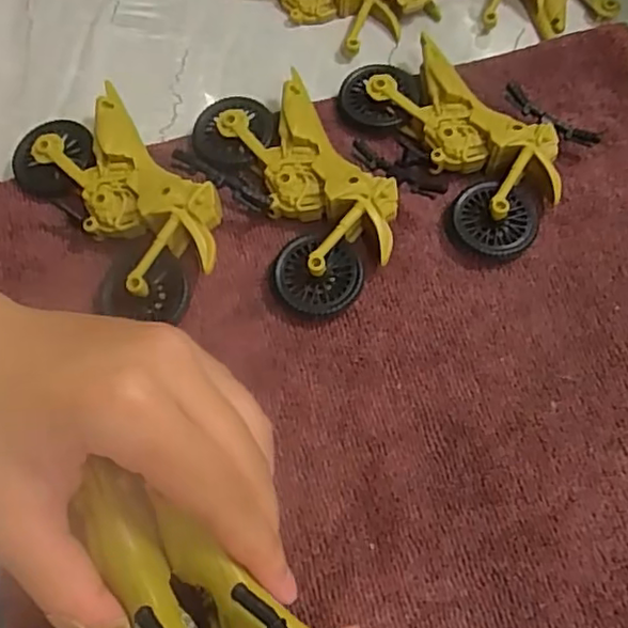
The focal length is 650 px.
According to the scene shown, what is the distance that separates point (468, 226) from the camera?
0.926ft

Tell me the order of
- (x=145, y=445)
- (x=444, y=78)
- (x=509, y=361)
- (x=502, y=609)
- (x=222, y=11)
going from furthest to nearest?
1. (x=222, y=11)
2. (x=444, y=78)
3. (x=509, y=361)
4. (x=502, y=609)
5. (x=145, y=445)

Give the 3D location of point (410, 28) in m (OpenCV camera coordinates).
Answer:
(0.051, -0.151, 0.345)

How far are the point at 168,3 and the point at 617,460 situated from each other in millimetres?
316

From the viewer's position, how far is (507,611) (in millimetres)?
229

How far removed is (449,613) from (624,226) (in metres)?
0.181

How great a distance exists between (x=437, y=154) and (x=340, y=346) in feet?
0.316

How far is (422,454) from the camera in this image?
25.0 centimetres

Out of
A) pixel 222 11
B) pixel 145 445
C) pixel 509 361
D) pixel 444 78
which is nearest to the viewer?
pixel 145 445

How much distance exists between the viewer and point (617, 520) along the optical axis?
0.242 m

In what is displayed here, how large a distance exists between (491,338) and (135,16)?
25.0 centimetres

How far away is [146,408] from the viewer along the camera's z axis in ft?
0.562

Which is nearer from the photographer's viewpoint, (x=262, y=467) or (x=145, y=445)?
(x=145, y=445)

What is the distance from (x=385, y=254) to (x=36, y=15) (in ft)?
0.763

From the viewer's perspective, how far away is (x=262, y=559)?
187 millimetres

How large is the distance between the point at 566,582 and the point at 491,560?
27 mm

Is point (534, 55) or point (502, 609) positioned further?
point (534, 55)

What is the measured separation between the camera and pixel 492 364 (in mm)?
265

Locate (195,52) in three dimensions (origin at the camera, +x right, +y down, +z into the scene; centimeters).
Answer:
(-6.1, -13.6, 33.9)

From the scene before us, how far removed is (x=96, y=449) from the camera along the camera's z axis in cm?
17.3

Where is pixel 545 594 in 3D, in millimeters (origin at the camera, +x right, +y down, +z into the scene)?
(82, 99, 231)

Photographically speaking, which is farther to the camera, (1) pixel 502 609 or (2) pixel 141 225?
(2) pixel 141 225

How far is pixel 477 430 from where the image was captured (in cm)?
25.3
